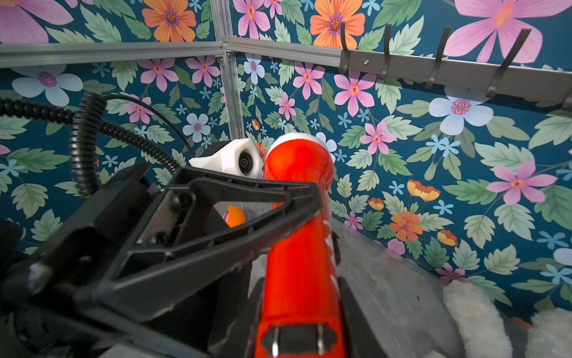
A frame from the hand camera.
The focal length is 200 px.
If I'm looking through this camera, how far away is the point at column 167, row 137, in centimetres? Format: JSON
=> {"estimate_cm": 56.1}
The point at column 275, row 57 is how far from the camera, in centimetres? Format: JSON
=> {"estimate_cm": 50.9}
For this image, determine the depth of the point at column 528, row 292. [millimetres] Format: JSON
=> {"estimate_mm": 363}
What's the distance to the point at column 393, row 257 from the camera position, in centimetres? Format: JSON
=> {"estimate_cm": 50.1}
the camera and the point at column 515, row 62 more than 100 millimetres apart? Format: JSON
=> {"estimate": true}
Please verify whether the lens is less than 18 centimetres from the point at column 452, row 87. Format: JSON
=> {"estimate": false}
